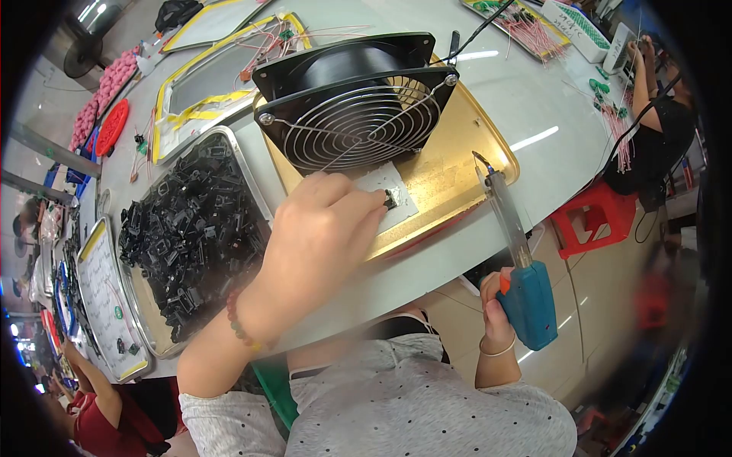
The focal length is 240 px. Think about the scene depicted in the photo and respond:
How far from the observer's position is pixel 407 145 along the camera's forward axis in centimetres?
19.7

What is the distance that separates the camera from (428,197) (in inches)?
8.42

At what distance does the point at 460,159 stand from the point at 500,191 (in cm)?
7.6

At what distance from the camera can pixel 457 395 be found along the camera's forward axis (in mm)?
212

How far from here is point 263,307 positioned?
15.6cm

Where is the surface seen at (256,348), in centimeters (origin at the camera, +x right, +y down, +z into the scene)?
(-8.2, 10.1, 16.0)

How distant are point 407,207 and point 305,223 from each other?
10.9cm

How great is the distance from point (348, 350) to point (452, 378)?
0.223 meters

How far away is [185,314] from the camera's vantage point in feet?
0.740

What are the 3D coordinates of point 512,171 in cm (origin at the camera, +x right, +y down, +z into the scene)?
(16.9, -5.9, 21.2)

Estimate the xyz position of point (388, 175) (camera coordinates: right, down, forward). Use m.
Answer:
(0.029, -0.047, 0.217)

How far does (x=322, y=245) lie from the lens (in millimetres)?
138

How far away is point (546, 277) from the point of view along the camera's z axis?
0.459ft

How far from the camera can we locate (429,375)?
271 mm

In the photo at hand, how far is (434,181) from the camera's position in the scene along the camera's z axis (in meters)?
0.216
